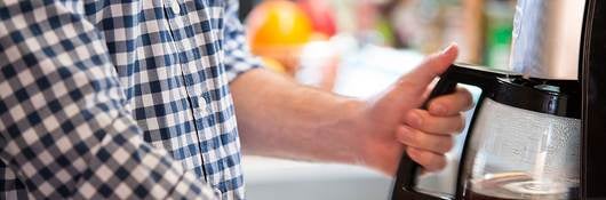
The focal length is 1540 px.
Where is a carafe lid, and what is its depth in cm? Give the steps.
Location: (539, 95)
Opposite edges: (486, 94), (580, 101)
Span in pixels = √((580 − 486)² + (101 − 94)²) = 94 px
True span ≈ 11.5 cm
Depth = focal length × true span / span in pixels = 1540 × 11.5 / 94 = 188.4 cm
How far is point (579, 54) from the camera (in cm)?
182.8
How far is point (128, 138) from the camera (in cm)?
171.1
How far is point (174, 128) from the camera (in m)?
1.96
